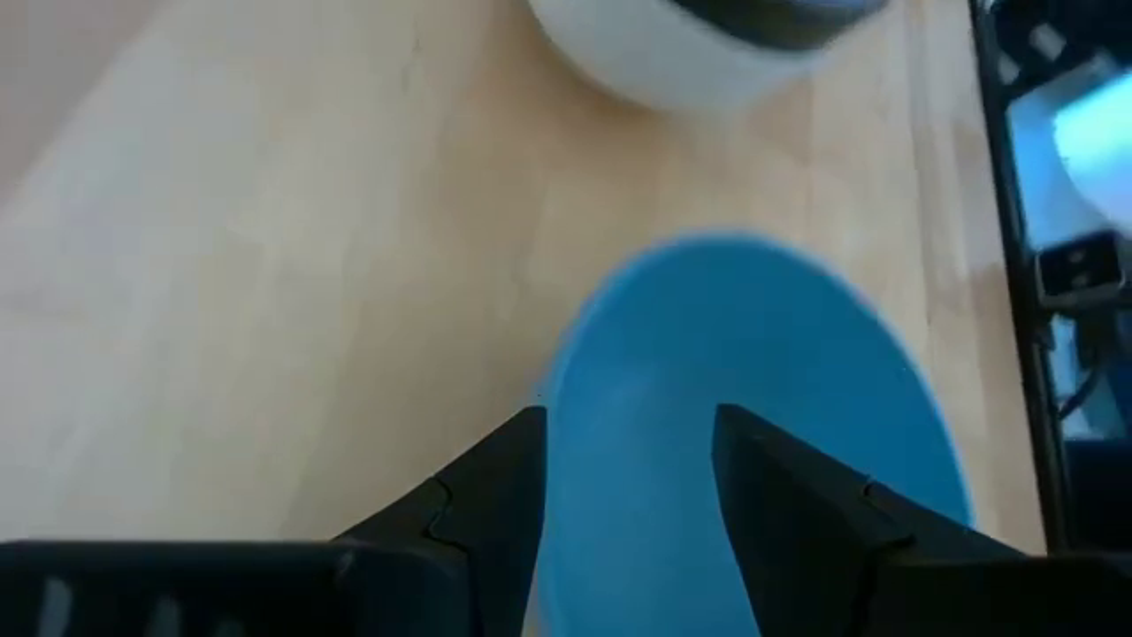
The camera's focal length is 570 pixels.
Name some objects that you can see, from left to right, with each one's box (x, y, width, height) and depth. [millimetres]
1. white bowl: [531, 0, 284, 111]; 197 mm
2. blue plastic bowl: [538, 235, 431, 402]; 194 mm
3. black electronic device: [968, 0, 164, 552]; 356 mm

